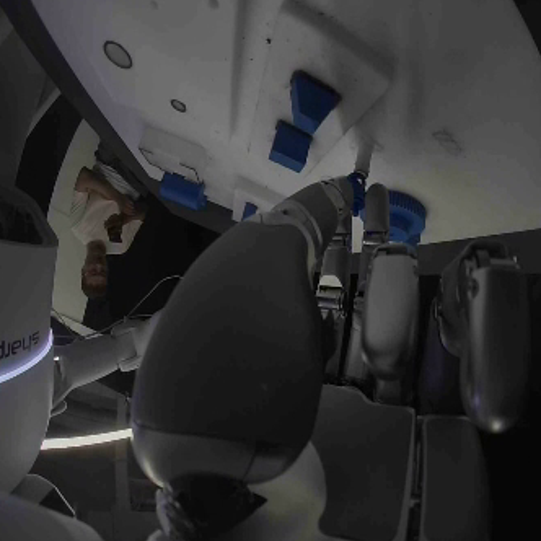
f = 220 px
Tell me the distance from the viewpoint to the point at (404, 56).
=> About 5.8 cm.
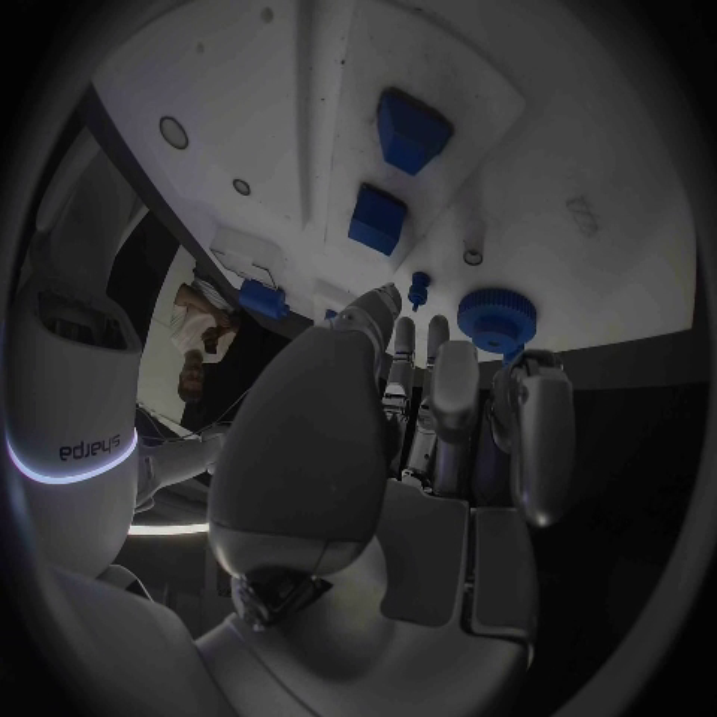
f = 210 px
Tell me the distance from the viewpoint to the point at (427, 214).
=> About 7.7 cm.
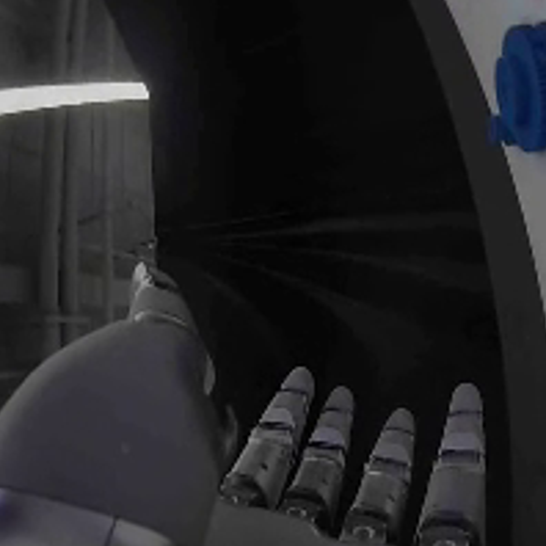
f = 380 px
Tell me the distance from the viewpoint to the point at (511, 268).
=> About 27.3 cm.
